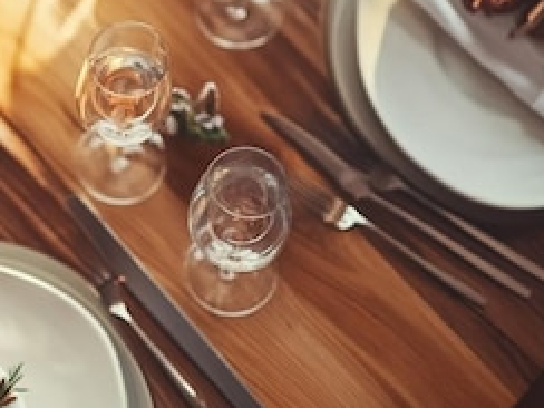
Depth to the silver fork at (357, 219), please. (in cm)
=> 139.1 centimeters
